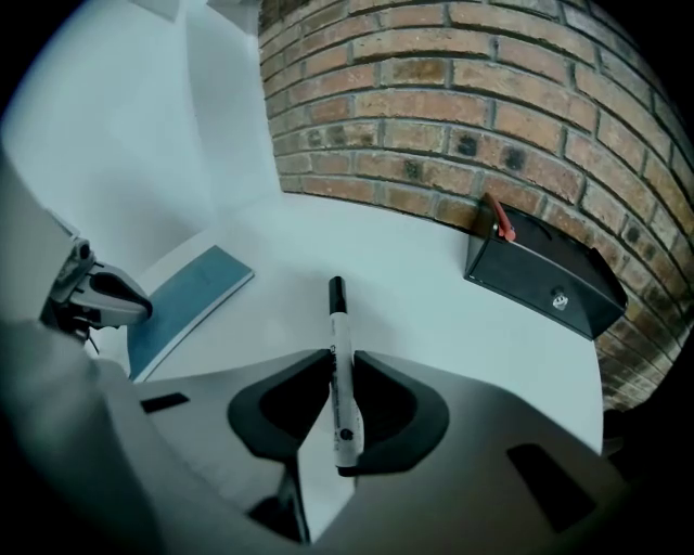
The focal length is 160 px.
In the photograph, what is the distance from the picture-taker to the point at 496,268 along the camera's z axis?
147 mm

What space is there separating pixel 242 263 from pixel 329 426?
0.22 meters

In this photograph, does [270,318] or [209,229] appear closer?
[270,318]

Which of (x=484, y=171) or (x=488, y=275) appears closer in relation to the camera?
(x=488, y=275)

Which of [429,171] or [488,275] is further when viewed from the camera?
[429,171]

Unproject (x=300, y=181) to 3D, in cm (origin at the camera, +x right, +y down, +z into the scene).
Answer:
(-12.9, -26.7, 43.1)

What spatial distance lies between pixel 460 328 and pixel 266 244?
0.980ft

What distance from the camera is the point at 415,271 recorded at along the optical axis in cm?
19.7

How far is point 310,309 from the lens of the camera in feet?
0.55

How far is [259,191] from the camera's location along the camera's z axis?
1.483 ft

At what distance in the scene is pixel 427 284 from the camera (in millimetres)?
181

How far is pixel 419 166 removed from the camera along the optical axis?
250mm

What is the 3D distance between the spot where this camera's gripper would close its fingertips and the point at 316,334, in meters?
0.04

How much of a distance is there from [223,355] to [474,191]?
16.16 inches

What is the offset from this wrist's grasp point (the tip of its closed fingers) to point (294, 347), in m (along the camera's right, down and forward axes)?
(-0.038, 0.012, 0.028)

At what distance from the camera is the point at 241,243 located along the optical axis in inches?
10.92

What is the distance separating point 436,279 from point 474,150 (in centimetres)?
22.0

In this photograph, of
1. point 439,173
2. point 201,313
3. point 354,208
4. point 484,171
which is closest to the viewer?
point 201,313

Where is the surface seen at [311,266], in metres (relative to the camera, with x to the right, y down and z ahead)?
(-0.045, -0.010, 0.216)

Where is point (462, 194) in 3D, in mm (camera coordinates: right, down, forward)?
(203, -137, 234)

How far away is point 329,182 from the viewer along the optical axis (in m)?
0.38

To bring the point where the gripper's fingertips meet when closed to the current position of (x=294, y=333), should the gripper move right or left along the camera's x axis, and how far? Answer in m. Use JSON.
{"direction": "left", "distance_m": 0.041}

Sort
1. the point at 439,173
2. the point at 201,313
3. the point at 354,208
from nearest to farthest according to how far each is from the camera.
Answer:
the point at 201,313 < the point at 439,173 < the point at 354,208

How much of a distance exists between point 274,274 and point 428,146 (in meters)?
0.32

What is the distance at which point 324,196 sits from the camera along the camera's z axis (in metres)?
0.42

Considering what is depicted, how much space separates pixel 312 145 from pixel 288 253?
0.980 feet

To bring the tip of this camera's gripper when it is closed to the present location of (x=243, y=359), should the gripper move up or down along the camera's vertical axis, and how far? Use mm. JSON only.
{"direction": "down", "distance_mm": 26}
